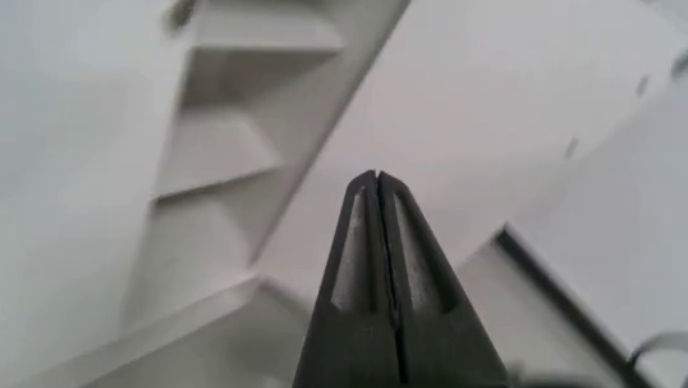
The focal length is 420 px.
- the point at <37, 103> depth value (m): 0.143
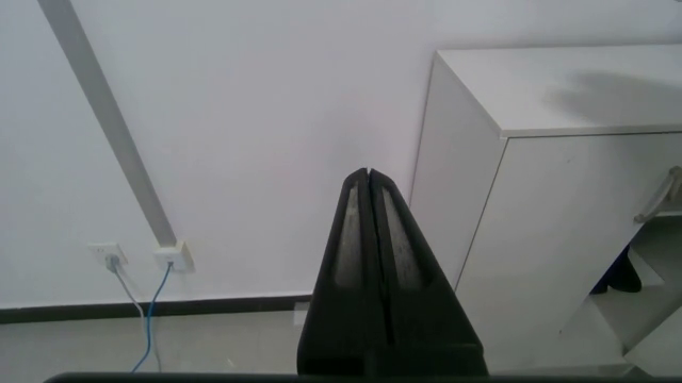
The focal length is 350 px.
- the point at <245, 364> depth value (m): 0.767
